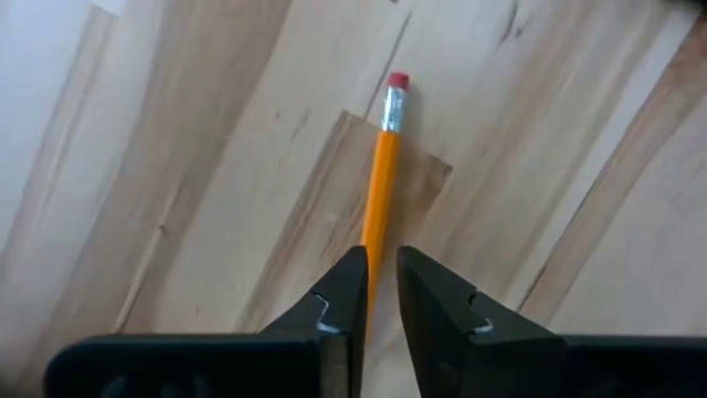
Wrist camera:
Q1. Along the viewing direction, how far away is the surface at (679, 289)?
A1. That's 12.7 cm.

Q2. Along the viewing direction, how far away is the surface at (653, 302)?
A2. That's 12.8 cm.

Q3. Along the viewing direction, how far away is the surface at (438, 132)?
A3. That's 12.7 cm.

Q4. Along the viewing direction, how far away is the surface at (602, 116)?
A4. That's 12.3 cm.

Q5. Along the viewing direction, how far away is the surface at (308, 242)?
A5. That's 13.5 cm.

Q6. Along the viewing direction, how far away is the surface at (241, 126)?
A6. That's 13.2 cm.

